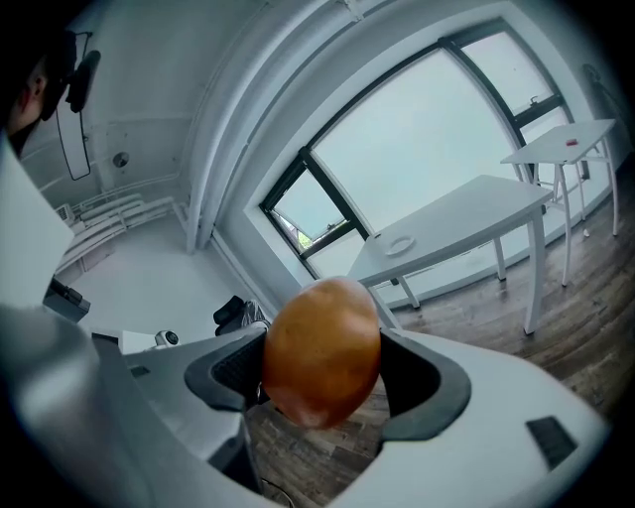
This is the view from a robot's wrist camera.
Locate the round orange-brown food with one point.
(320, 350)
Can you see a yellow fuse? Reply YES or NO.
NO
In three-dimensional space, how far apart are the plate @ (401, 244) and point (434, 267)?
1.022 m
